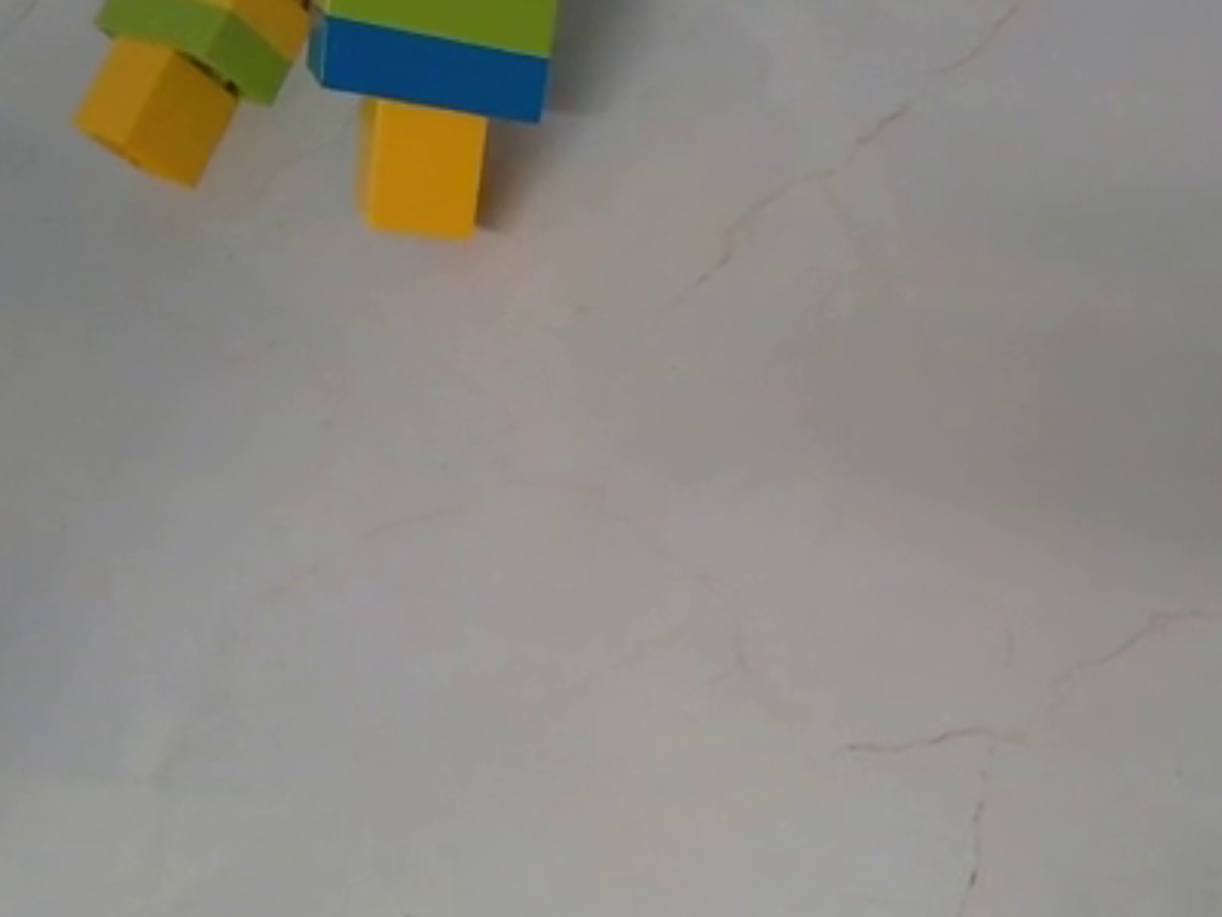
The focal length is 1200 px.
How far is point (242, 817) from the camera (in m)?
0.36
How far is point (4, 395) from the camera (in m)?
0.45
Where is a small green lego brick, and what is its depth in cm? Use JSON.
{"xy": [139, 13], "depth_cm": 42.5}
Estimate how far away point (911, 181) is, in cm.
33.9
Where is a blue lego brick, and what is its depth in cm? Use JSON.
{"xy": [371, 59], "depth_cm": 32.9}
